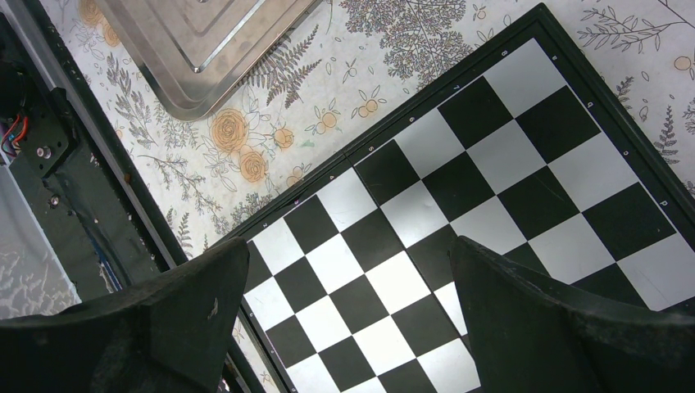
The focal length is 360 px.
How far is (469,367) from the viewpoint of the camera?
0.245m

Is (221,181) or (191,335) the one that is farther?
(221,181)

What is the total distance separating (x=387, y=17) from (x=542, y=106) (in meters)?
0.131

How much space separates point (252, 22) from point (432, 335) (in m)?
0.294

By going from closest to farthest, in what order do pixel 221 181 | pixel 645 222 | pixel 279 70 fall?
pixel 645 222 → pixel 279 70 → pixel 221 181

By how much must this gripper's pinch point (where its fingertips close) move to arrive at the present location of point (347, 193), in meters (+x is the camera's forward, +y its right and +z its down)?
(0.117, -0.001, -0.024)

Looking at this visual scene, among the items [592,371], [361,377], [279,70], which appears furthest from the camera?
[279,70]

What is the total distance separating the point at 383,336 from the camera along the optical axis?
0.865 ft

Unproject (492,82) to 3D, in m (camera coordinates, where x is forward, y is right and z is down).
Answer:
(0.229, 0.092, -0.077)

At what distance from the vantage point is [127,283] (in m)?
0.373

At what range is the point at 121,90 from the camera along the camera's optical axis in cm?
36.1

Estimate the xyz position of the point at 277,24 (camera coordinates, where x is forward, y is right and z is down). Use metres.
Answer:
(0.298, -0.062, -0.149)

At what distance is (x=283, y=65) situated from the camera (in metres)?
0.299

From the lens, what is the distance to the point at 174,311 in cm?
8.7

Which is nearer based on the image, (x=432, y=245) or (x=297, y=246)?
(x=432, y=245)

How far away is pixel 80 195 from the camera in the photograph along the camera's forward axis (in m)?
0.388

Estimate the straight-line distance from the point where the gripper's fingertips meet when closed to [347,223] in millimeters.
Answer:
118

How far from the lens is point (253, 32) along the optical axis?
305 mm

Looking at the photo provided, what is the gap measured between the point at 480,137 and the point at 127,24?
0.356 metres

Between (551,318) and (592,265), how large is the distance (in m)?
0.179

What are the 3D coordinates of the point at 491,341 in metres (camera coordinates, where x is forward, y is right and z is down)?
(0.107, 0.043, 0.043)

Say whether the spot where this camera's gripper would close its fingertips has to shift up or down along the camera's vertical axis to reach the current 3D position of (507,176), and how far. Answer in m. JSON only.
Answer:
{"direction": "up", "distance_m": 0.034}

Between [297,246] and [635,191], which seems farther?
[297,246]

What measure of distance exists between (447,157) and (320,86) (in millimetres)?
122

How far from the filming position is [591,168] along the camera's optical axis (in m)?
0.214

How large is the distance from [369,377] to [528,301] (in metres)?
0.219

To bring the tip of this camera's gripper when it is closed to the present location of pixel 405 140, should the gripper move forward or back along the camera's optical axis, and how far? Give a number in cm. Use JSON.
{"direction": "forward", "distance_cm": 10.0}
